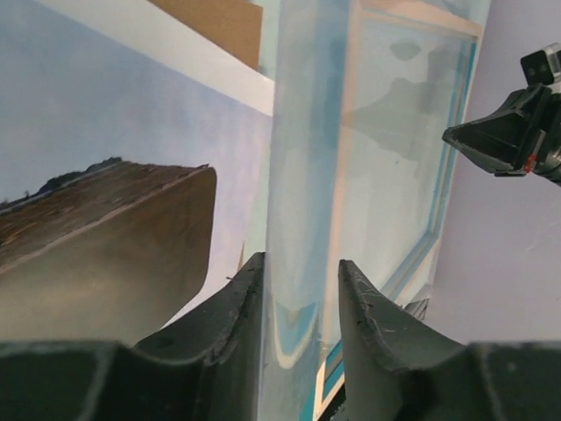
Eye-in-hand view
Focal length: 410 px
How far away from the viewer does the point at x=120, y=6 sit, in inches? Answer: The point at x=120, y=6 sits about 5.2 in away.
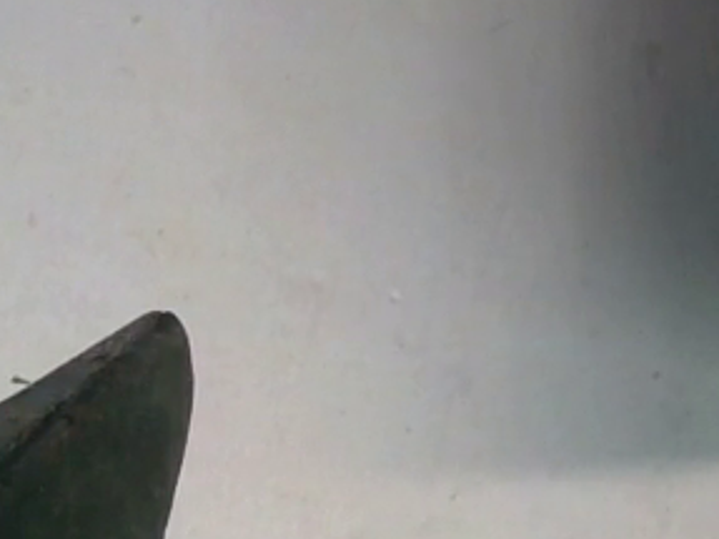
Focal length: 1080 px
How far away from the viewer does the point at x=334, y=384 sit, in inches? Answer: The point at x=334, y=384 sits about 12.6 in away.
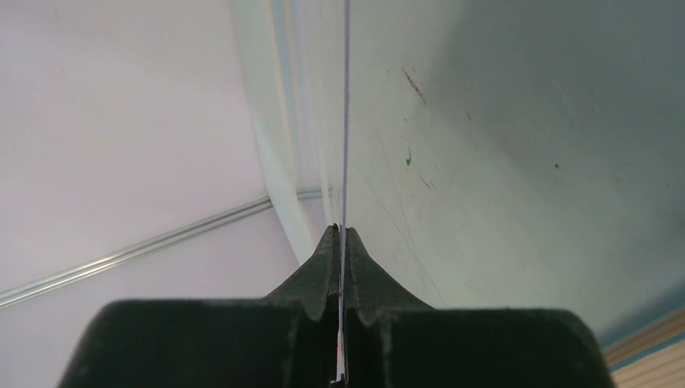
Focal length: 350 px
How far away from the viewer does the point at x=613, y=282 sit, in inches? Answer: The point at x=613, y=282 sits about 4.4 in away.
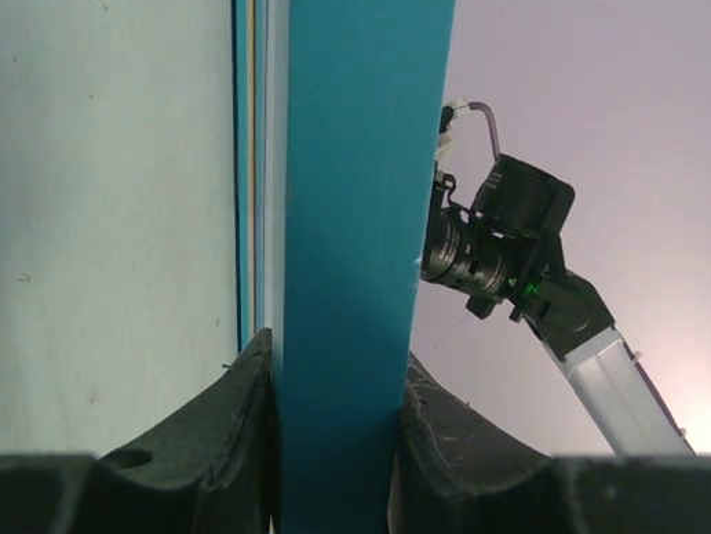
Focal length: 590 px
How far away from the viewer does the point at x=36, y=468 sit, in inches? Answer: The point at x=36, y=468 sits about 1.3 in away.
